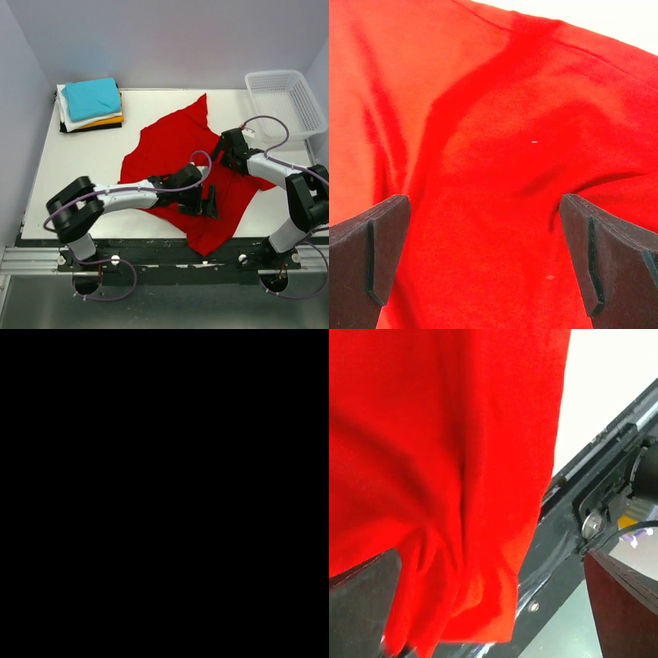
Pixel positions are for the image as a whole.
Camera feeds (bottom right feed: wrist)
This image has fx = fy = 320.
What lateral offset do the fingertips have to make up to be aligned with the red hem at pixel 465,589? Left 2.2cm.
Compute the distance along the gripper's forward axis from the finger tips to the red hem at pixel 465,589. 2.1cm.
